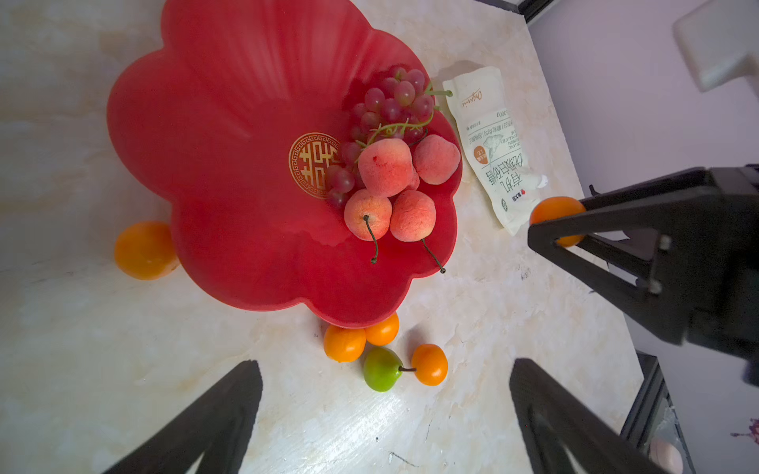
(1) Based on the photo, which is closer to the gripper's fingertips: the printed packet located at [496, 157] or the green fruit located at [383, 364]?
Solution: The green fruit.
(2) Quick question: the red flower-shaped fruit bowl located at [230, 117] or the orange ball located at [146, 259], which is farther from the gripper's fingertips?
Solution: The red flower-shaped fruit bowl.
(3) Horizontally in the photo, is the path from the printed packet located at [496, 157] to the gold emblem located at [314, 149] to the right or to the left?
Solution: Left.
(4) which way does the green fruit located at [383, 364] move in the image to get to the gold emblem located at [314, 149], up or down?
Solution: Up.
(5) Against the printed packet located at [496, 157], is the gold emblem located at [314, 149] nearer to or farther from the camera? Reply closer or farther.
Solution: Closer.
